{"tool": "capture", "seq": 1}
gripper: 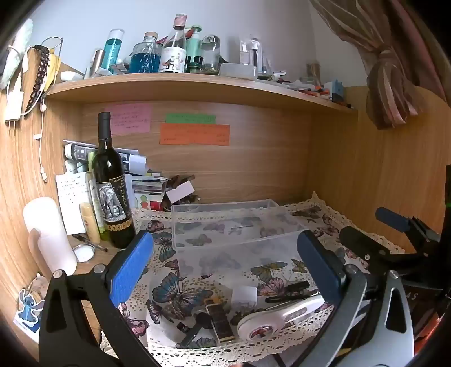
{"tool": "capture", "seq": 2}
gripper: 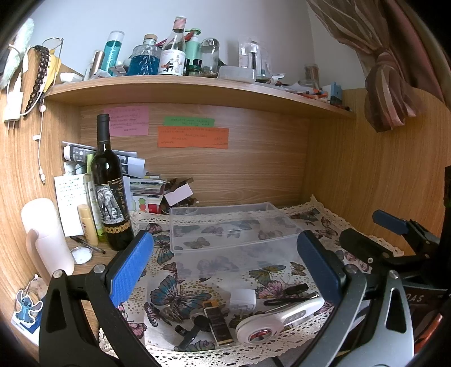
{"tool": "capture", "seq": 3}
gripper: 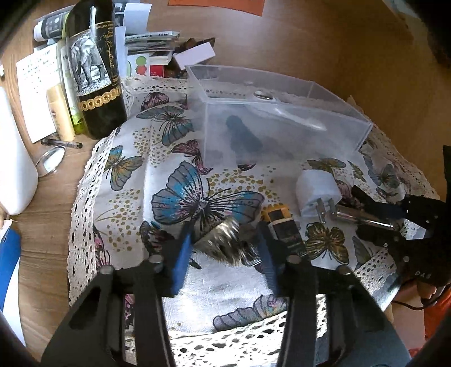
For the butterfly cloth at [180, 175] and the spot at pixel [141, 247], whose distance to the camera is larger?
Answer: The butterfly cloth at [180, 175].
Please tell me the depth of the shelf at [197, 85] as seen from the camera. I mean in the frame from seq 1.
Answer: 27.1 cm.
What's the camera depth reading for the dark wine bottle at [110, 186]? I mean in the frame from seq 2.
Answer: 27.4 cm.
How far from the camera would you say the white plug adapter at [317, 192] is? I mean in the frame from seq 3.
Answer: 12.4 cm.
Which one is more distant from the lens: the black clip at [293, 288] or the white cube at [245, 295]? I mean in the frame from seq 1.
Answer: The black clip.
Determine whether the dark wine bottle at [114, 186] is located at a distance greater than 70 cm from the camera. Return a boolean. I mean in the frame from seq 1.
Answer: False
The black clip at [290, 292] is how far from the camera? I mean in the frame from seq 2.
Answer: 23.7 cm.
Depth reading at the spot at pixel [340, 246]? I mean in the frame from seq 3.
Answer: 12.7 cm.
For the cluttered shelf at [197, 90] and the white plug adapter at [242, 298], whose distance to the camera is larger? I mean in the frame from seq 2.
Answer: The cluttered shelf.
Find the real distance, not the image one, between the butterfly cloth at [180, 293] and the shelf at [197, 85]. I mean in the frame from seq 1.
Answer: 35.4 cm.
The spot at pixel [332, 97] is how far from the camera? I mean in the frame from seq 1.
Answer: 39.3 cm.
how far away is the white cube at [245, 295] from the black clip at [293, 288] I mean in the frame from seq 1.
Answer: 10.4 cm.
